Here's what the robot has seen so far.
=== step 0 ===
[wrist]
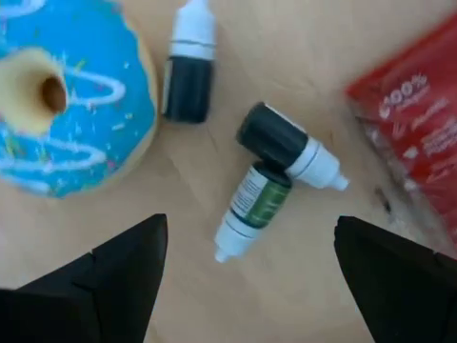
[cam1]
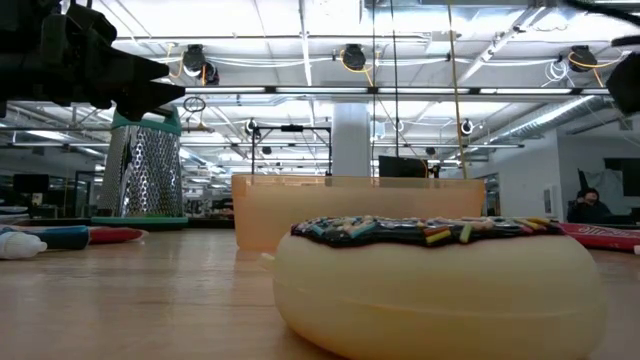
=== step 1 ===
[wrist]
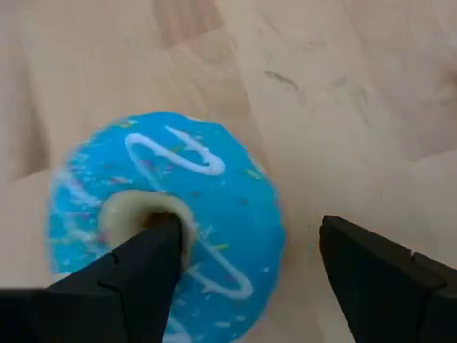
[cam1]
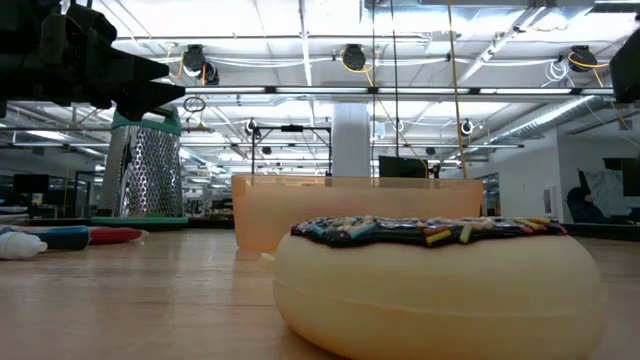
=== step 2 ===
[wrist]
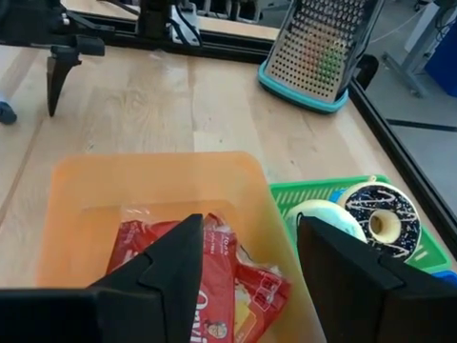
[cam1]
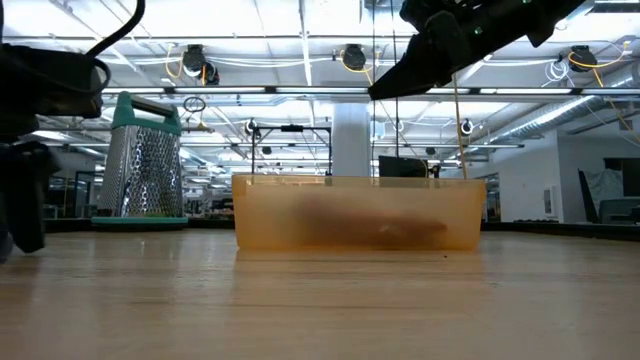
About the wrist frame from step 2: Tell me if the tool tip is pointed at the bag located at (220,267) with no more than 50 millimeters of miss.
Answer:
no
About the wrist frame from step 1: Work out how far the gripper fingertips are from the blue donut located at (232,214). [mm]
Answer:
about 18 millimeters
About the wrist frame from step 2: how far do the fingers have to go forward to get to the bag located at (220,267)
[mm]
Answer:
about 97 millimeters
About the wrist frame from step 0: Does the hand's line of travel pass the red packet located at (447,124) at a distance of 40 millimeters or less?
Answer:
no
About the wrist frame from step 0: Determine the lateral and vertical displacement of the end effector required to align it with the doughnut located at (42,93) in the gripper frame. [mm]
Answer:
left by 80 millimeters and up by 43 millimeters
